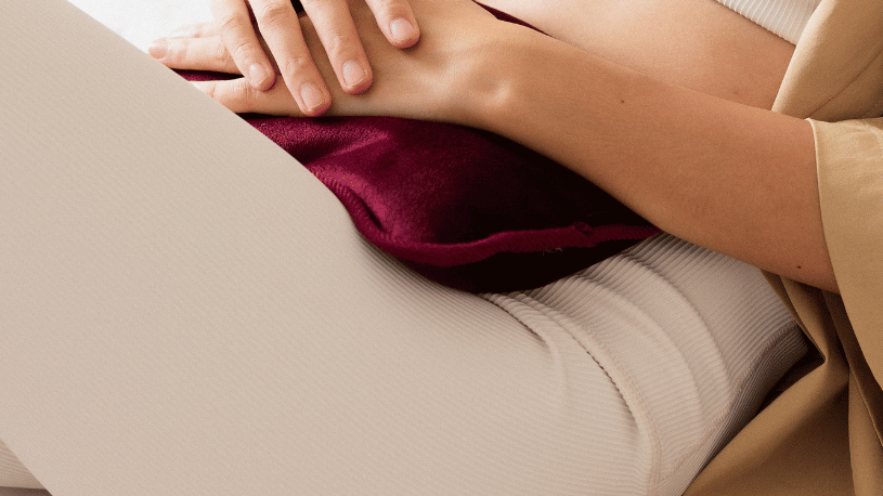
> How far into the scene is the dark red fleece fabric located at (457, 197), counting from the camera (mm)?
Around 909 millimeters.
